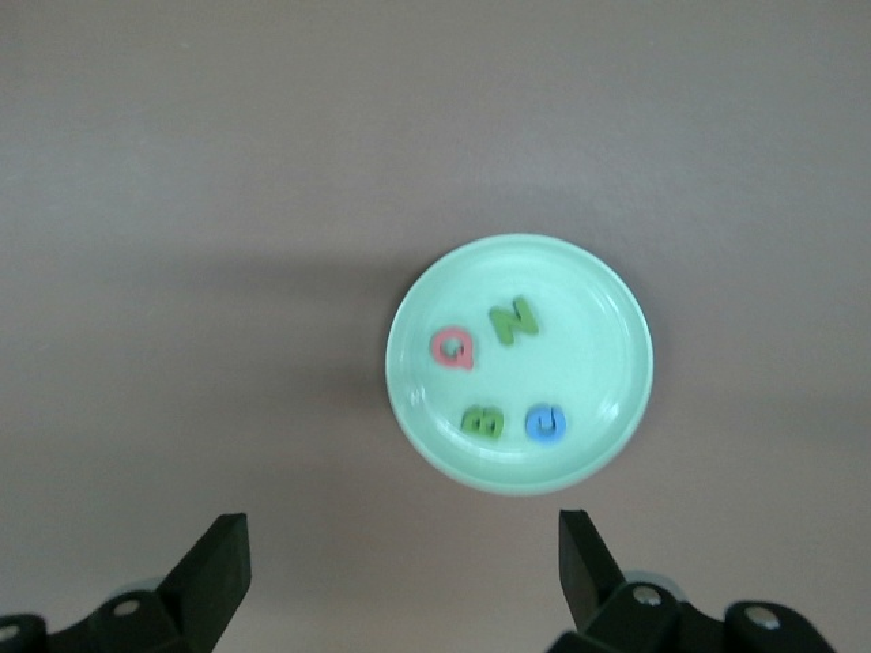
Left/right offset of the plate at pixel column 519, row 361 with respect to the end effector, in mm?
The left-right offset of the plate at pixel column 519, row 361 with respect to the end effector is 76 mm to the right.

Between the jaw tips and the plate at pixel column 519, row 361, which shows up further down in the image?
In the image, the jaw tips appear further down.

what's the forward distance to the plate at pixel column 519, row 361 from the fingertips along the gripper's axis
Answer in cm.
In the pointing direction, the distance still to close between the jaws and the plate at pixel column 519, row 361 is 25.2 cm.

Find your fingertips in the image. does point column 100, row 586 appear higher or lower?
In the image, point column 100, row 586 appears lower than the fingertips.

